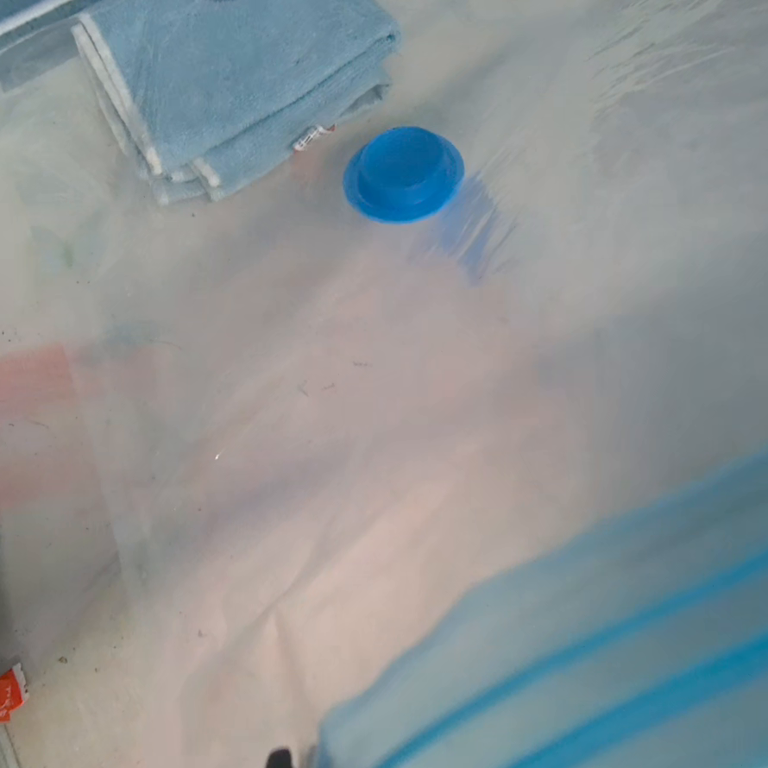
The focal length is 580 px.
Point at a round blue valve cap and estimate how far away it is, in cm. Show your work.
Position in the image: (406, 172)
Opposite edges: (365, 215), (442, 137)
Size in pixels = sqrt((442 - 365)^2 + (215 - 137)^2) = 110 px
Actual size: about 5.3 cm
Distance from the camera = focal length * actual size / size in pixels = 580 * 5.3 / 110 = 27.9 cm
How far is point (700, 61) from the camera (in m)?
0.30
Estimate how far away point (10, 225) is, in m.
0.31
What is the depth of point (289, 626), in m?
0.24
